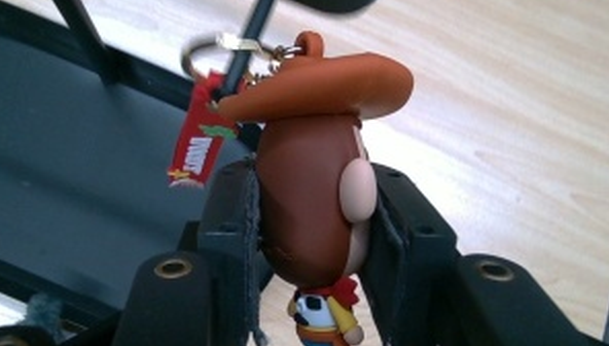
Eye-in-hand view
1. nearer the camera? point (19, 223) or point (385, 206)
Point (385, 206)
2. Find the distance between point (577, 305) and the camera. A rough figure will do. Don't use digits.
Three hundred twenty millimetres
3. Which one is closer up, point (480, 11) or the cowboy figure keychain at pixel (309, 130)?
The cowboy figure keychain at pixel (309, 130)
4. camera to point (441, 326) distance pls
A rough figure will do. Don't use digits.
Seventy-seven millimetres
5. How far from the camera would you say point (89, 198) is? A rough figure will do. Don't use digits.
Two hundred seventy-two millimetres
